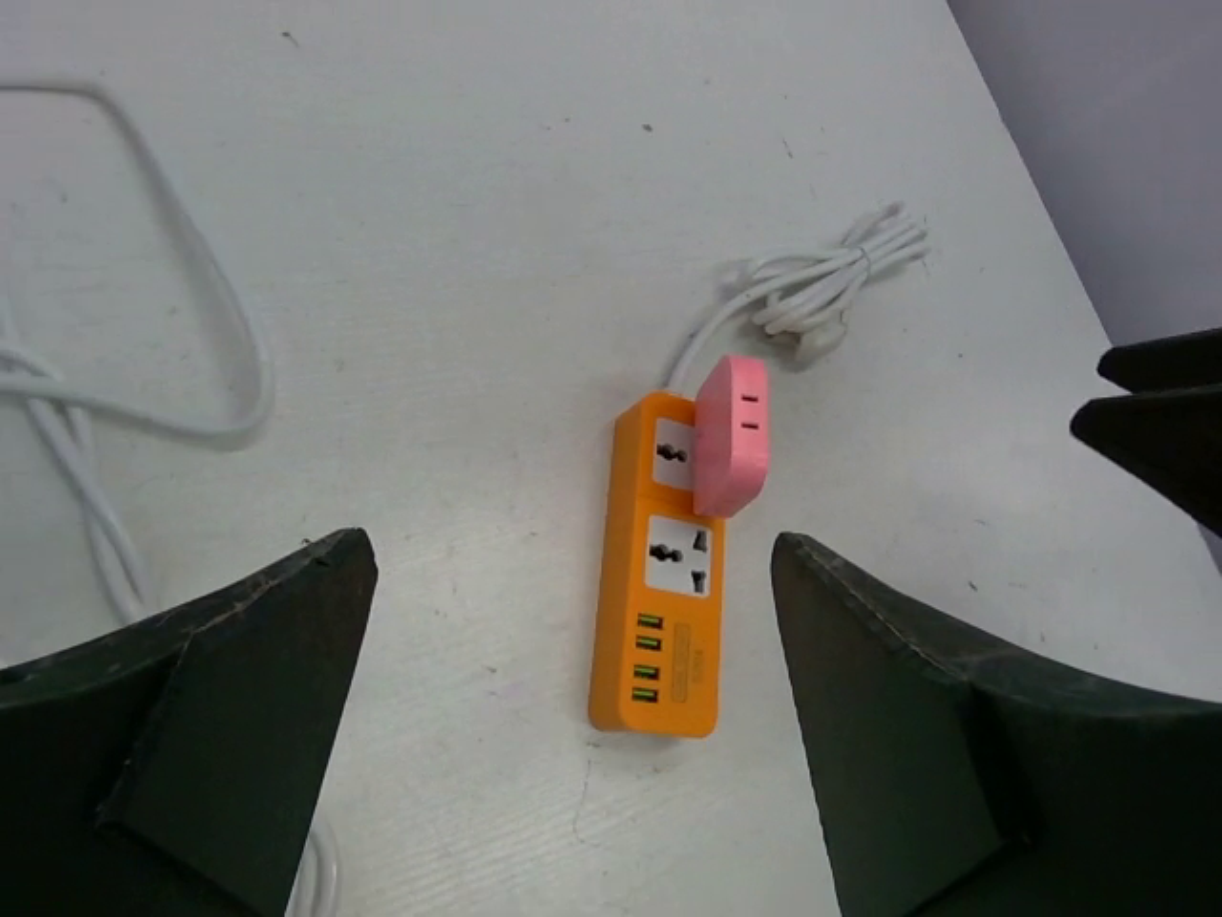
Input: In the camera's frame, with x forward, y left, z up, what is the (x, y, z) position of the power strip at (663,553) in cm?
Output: (34.5, -3.1, -4.0)
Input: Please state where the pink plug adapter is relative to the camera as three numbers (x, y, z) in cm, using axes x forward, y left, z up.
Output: (31.3, -5.7, 2.6)
